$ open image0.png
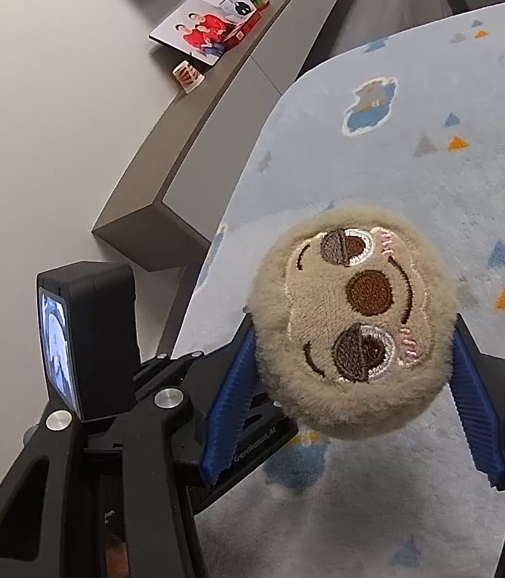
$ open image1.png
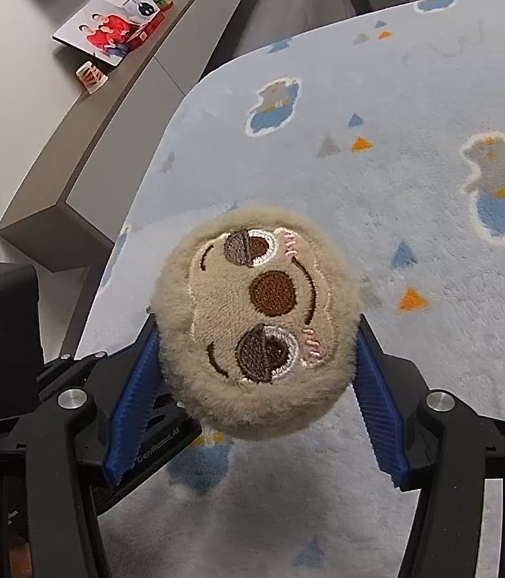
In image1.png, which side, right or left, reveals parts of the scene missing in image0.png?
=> right
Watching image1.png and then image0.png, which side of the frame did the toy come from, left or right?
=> left
